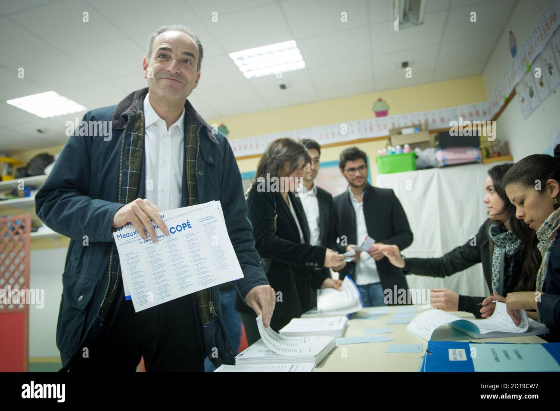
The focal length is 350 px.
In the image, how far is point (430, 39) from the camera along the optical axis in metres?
2.25

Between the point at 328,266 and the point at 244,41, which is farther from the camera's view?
the point at 244,41

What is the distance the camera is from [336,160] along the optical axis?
11.3ft

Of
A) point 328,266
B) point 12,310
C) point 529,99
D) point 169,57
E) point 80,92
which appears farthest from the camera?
point 80,92

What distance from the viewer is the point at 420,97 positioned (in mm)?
3191

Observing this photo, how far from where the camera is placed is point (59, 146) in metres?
2.23

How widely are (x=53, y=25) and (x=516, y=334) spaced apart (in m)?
1.89

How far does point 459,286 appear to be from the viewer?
2.67 metres

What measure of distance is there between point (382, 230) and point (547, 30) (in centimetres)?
125

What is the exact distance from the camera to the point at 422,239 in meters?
2.82

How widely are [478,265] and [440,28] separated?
174cm

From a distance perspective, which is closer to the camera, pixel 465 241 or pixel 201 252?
pixel 201 252

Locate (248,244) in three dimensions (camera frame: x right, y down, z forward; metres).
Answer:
(-0.09, 0.11, 0.96)

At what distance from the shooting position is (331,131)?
349cm

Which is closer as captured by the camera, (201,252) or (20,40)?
(201,252)

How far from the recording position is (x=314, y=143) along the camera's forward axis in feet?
7.27

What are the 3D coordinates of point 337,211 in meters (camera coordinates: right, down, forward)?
(0.36, 0.04, 2.16)

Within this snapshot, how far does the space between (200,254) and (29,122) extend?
150 cm

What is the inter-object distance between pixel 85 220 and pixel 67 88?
1741 mm

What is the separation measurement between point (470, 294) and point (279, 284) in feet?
6.37

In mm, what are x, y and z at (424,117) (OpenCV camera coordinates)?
(1320, -809, 3191)

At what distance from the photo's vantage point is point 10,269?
2.19 meters
